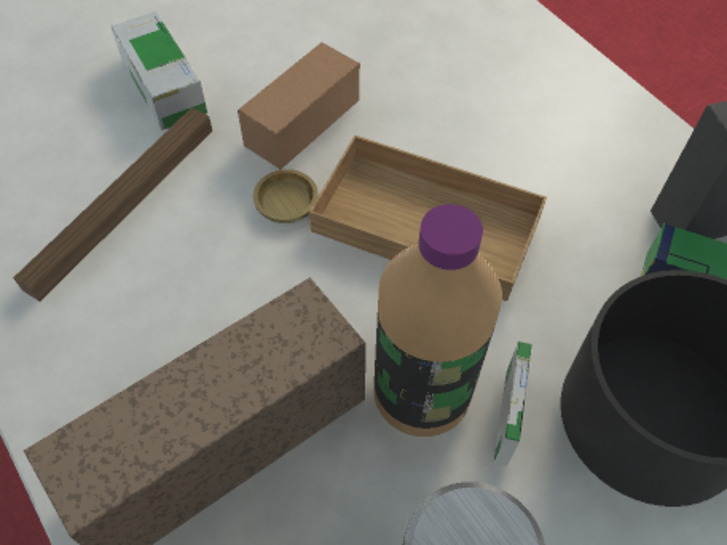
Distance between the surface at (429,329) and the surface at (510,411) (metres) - 0.107 metres
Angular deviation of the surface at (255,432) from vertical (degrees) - 0 deg
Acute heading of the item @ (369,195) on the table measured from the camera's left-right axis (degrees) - 23 deg
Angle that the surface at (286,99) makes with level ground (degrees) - 0 deg
